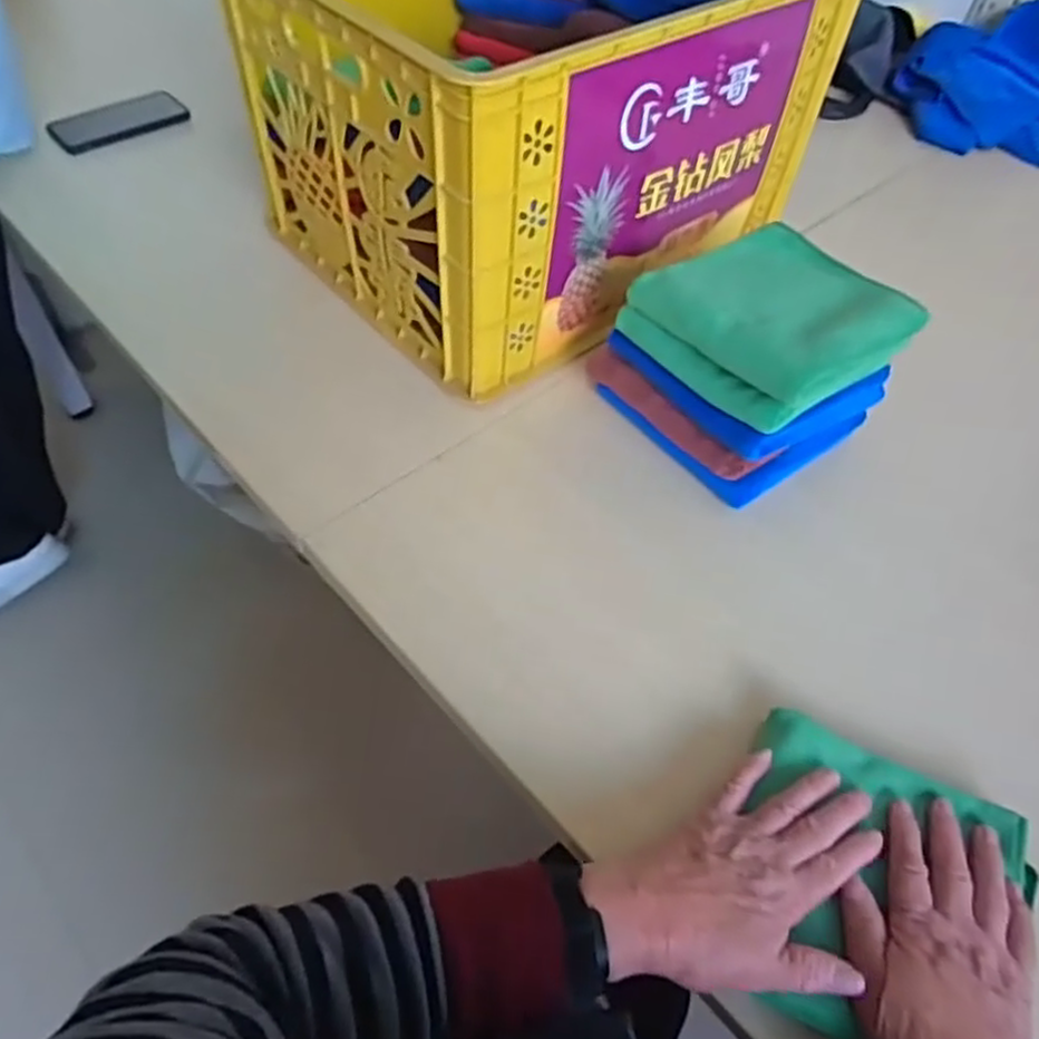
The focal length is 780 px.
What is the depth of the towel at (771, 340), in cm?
61.6
